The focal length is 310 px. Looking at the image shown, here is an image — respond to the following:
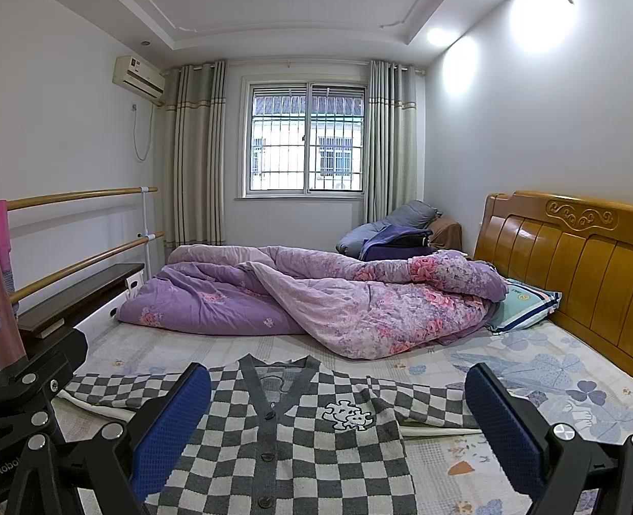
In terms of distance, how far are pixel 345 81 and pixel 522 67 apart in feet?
6.387

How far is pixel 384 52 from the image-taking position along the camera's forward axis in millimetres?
2674

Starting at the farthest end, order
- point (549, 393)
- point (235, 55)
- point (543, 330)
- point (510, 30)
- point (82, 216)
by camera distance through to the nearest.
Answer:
point (235, 55) > point (82, 216) > point (510, 30) > point (543, 330) > point (549, 393)

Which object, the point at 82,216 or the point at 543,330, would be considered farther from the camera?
the point at 82,216

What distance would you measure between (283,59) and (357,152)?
4.274 ft

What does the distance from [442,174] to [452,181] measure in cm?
24.4

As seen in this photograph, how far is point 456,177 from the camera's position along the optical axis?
2.475 m

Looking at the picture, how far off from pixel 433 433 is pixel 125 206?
9.385ft

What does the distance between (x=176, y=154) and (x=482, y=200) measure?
2.853 m

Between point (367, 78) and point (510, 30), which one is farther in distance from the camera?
point (367, 78)

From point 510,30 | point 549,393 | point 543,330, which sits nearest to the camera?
point 549,393

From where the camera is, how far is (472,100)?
82.60 inches

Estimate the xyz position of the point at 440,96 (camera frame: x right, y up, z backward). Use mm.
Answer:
(1221, 1634, -2694)

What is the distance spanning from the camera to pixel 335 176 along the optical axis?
3292 millimetres

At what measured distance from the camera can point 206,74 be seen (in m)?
2.702

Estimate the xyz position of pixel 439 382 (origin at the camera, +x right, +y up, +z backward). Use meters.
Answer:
(0.361, -0.365, -0.823)

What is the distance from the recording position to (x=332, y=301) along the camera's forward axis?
3.662ft

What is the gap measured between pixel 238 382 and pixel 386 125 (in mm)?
2976

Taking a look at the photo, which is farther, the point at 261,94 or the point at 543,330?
the point at 261,94

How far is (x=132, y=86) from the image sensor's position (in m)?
2.033

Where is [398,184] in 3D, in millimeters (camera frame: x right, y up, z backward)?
(861, 780, -3179)

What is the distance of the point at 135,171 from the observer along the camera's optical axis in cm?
252.3

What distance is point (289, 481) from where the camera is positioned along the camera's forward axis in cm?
48.5
